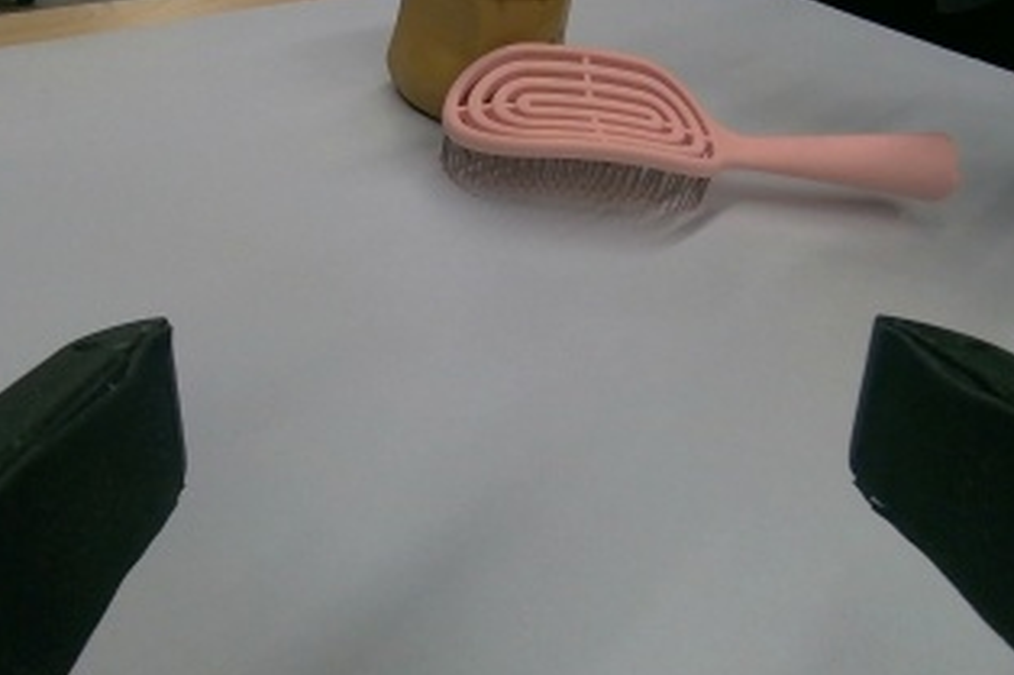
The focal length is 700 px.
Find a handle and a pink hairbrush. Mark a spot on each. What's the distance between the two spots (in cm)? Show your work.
Handle: at (902, 163), depth: about 29.7 cm
Pink hairbrush: at (573, 124), depth: about 26.4 cm
Offset across the image: about 14.8 cm
Depth offset = 29.7 - 26.4 = 3.3 cm
Straight-line distance = sqrt(offset across the image^2 + depth offset^2) = sqrt(14.8^2 + 3.3^2) = 15.2 cm
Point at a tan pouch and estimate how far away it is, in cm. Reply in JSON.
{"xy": [482, 1], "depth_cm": 29.3}
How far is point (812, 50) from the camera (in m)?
0.48
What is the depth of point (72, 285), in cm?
21.8
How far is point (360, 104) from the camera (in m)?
0.33
